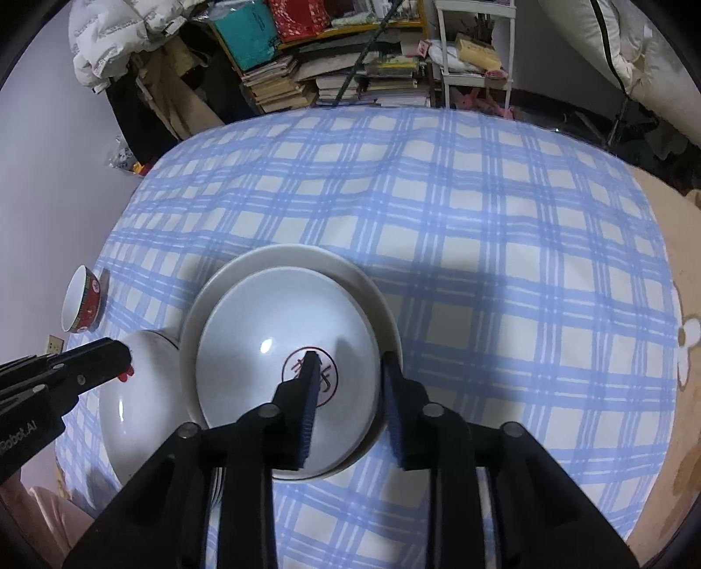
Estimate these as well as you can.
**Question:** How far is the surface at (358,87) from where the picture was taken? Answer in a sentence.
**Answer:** The camera is 0.768 m from the surface at (358,87).

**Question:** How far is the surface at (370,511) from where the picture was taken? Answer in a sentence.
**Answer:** The camera is 0.139 m from the surface at (370,511).

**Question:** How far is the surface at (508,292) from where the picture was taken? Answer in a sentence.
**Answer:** The camera is 0.169 m from the surface at (508,292).

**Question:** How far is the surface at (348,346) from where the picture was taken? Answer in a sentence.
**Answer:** The camera is 0.145 m from the surface at (348,346).

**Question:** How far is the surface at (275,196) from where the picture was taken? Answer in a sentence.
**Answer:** The camera is 0.260 m from the surface at (275,196).

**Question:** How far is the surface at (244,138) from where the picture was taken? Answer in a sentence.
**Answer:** The camera is 0.334 m from the surface at (244,138).

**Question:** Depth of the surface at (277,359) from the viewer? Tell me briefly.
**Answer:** Estimated at 0.166 m.

